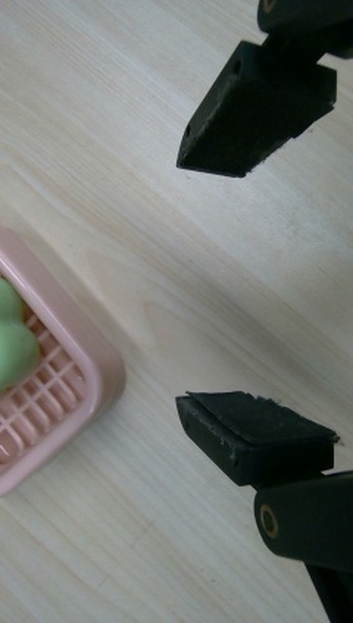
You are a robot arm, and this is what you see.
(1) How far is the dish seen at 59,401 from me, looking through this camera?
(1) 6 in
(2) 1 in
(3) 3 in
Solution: 1
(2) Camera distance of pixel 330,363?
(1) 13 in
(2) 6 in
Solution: 2
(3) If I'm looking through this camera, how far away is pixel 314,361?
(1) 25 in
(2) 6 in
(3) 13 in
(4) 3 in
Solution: 2
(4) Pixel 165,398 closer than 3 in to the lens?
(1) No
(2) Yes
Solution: 1
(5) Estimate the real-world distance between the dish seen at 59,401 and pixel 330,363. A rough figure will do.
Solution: 5 in.
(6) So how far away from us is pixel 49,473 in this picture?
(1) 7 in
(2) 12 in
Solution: 1
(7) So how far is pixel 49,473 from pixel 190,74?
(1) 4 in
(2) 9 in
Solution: 2
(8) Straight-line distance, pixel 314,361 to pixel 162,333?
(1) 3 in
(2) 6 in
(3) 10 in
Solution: 1
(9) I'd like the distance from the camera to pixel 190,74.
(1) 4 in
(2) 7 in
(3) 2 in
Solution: 2
